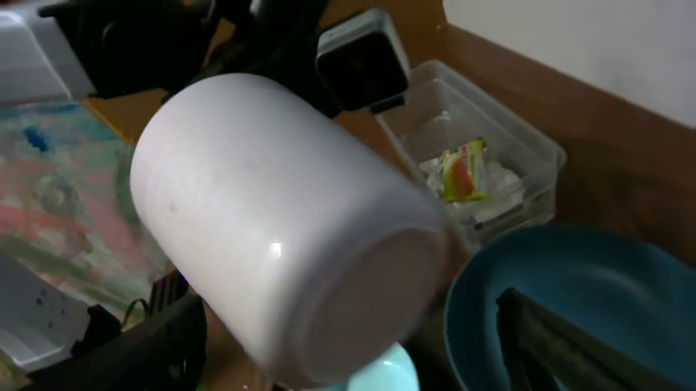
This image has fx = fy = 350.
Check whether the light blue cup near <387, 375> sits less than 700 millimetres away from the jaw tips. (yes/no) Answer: yes
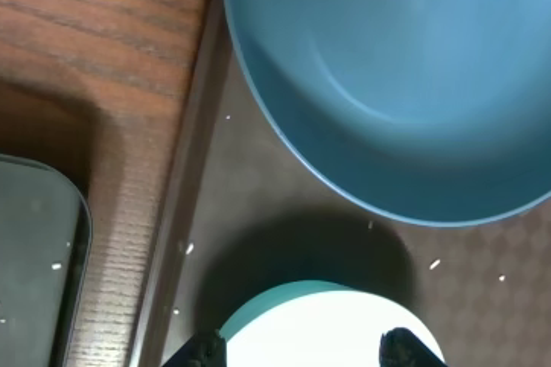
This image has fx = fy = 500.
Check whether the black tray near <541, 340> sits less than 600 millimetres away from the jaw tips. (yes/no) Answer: yes
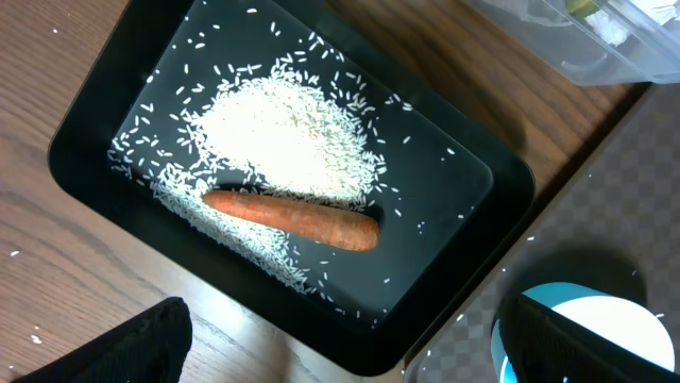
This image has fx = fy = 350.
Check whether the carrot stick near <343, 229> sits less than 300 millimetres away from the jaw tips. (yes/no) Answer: yes
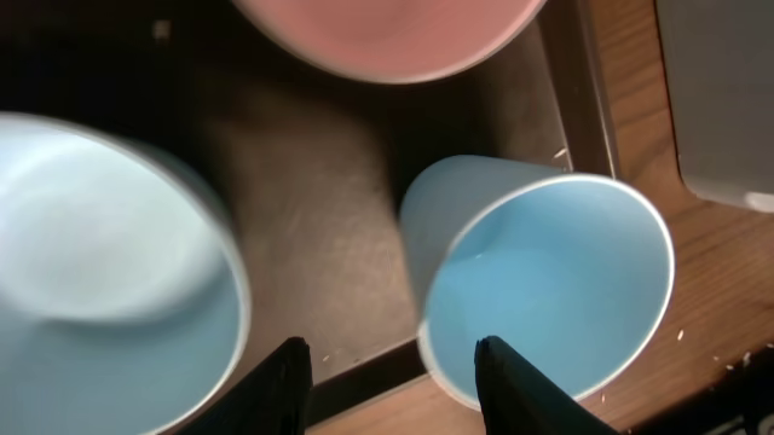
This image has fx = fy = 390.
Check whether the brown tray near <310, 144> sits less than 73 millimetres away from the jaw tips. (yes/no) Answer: no
